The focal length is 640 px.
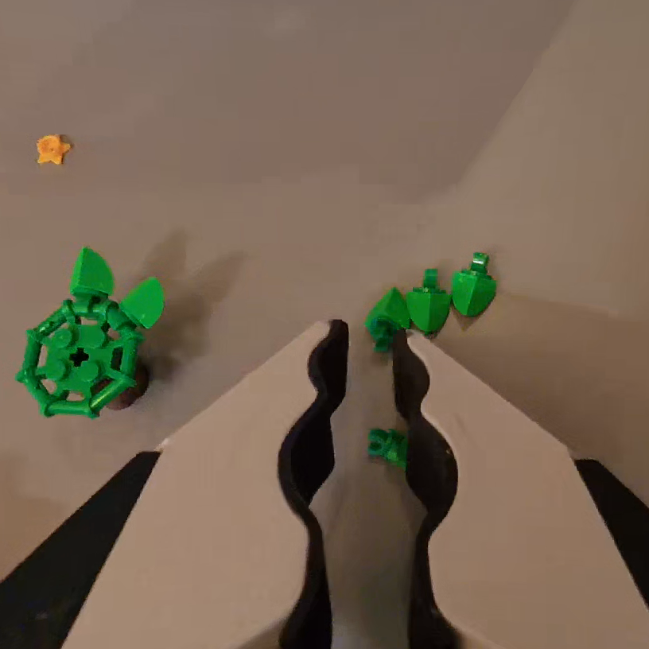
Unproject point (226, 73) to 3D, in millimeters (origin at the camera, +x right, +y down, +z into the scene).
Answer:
(-27, -72, 201)

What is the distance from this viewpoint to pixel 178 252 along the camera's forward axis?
0.18 m

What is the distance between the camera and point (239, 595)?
72mm

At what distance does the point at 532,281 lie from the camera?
15.9cm

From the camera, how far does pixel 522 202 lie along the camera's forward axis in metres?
0.17

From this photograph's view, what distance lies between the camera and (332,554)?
144 millimetres

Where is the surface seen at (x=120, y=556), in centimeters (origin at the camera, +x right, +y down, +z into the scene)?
(-2.5, 2.9, 7.9)

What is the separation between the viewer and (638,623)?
6.5 centimetres

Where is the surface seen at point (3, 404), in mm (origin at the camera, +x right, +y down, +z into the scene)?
(-83, 22, 175)

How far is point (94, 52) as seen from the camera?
0.21 metres

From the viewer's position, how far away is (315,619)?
6.8 centimetres

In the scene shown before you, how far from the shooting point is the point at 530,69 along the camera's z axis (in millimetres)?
182
